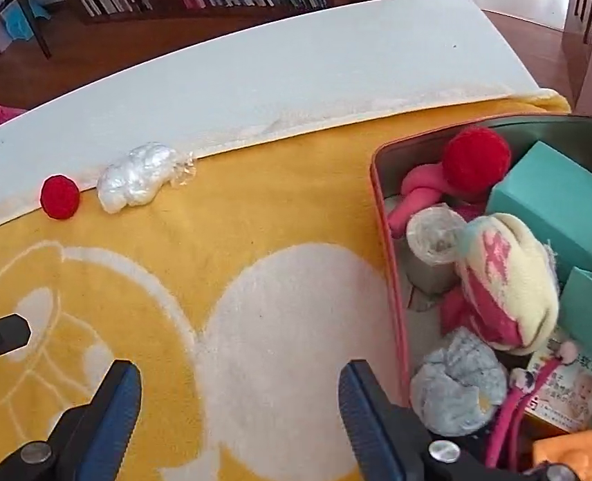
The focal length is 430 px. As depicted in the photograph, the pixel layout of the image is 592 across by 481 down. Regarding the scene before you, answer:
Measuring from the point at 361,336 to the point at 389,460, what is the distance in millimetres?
177

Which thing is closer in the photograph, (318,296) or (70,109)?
(318,296)

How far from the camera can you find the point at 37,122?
494mm

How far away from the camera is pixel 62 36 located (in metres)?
2.110

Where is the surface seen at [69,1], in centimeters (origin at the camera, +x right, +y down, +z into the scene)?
(-128.2, -145.3, 196.8)

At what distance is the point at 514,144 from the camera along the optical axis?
25.6 centimetres

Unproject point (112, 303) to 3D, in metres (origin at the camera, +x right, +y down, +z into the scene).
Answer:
(-0.141, 0.049, 0.304)

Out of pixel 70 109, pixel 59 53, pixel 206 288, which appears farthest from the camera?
pixel 59 53

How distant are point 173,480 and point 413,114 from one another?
12.51 inches

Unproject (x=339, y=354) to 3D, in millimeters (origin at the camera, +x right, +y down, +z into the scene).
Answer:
(27, 69, 250)

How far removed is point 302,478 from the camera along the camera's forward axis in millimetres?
215

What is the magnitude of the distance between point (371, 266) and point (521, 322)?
12.6cm

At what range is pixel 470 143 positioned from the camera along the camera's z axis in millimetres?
220

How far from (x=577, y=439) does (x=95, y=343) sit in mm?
317

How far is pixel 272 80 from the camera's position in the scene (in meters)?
0.402

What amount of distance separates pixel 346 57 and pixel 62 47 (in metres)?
2.344

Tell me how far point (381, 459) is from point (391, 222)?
181 millimetres

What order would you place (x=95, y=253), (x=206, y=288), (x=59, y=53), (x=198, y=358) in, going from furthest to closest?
1. (x=59, y=53)
2. (x=95, y=253)
3. (x=206, y=288)
4. (x=198, y=358)

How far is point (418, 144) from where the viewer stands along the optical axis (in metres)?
0.252

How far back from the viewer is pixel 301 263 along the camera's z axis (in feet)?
0.941

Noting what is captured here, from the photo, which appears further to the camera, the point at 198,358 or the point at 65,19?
the point at 65,19

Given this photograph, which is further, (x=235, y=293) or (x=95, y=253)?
(x=95, y=253)

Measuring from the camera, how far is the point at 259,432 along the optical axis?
23.4cm
